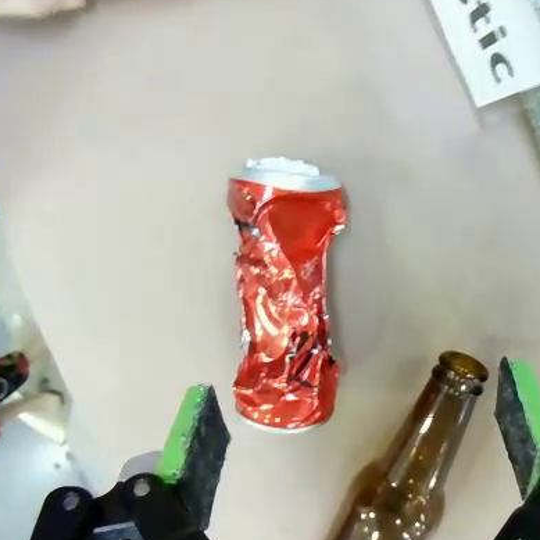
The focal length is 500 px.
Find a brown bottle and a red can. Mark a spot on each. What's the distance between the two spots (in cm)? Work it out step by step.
Brown bottle: pixel (404, 489), depth ≈ 23.2 cm
Red can: pixel (286, 315), depth ≈ 22.6 cm
Gap across the image ≈ 10.6 cm
Depth gap = 23.2 - 22.6 = 0.6 cm
Total distance = √(gap across the image² + depth gap²) = √(10.6² + 0.6²) = 10.6 cm
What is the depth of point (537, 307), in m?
0.248
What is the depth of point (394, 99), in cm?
24.0
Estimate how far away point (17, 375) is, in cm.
118.2
